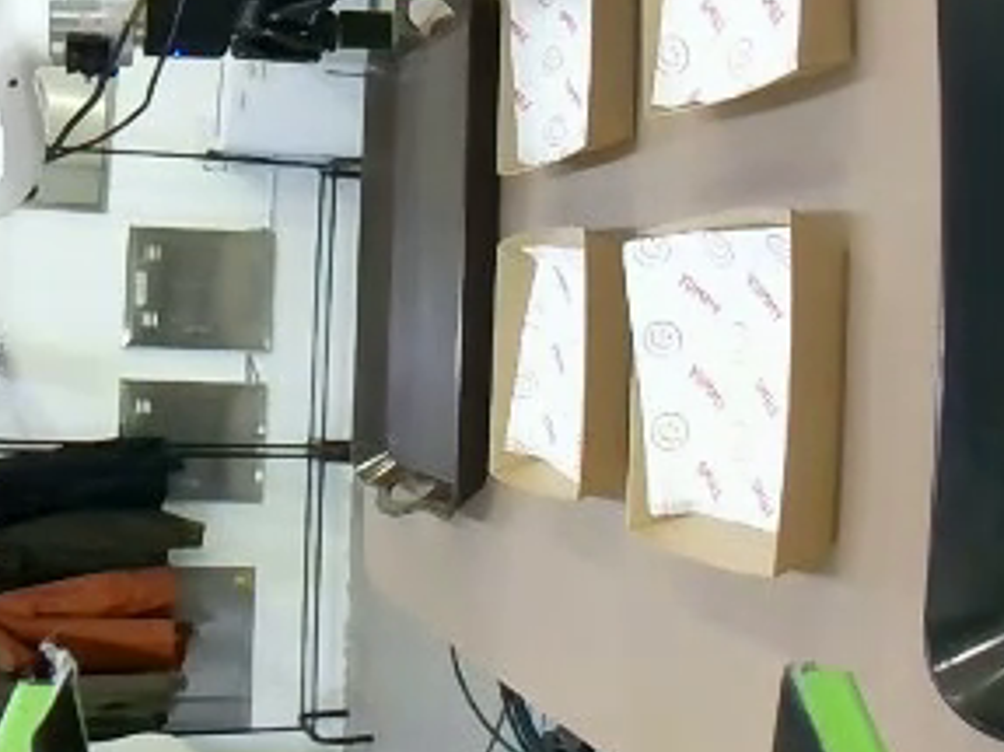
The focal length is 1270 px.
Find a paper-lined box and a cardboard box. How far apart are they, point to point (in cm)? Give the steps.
Paper-lined box: pixel (736, 302), depth ≈ 51.6 cm
Cardboard box: pixel (799, 547), depth ≈ 48.0 cm
Offset across the image ≈ 9.9 cm
Depth offset = 51.6 − 48.0 = 3.6 cm
Distance = √(offset across the image² + depth offset²) = √(9.9² + 3.6²) = 10.5 cm
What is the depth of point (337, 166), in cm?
436.9
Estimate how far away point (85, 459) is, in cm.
391.7
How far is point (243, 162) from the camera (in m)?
4.288
